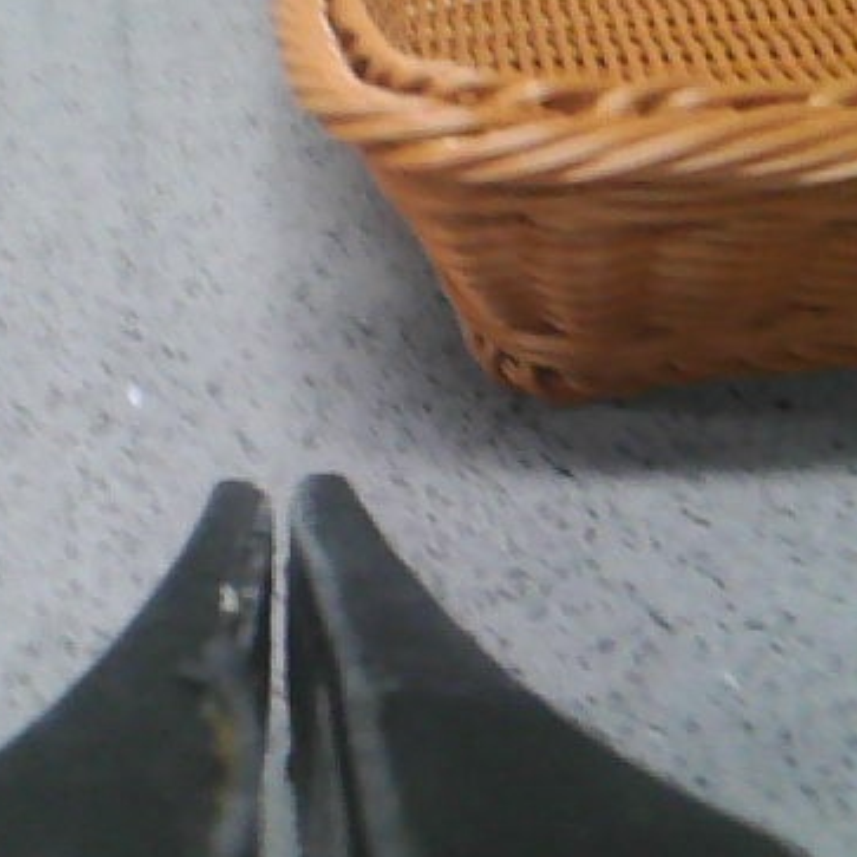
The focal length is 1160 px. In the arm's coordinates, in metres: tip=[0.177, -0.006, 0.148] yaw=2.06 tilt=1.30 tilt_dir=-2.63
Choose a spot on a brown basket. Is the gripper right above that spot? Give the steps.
Brown basket: pixel (666, 38)
Spot straight below the gripper: (274, 852)
Error right in the picture ≈ 0.102 m
Error up in the picture ≈ 0.210 m
Picture right, in the arm's axes = (cos(yaw), sin(yaw)) = (cos(2.06), sin(2.06)) = (-0.470, 0.883)
Picture up, in the arm's axes = (-sin(yaw), cos(yaw)) = (-0.883, -0.470)
Move = error right × picture right + error up × picture up = 0.102 × (-0.470, 0.883) + 0.210 × (-0.883, -0.470) = (-0.233, -0.009) m
Target = tip + move = (0.177, -0.006) + (-0.233, -0.009) = (-0.056, -0.015) m
Length of the move = √((-0.233)² + (-0.009)²) = 0.233 m
Lined up (within 0.02 m)? 0.233 ≥ 0.02, so no
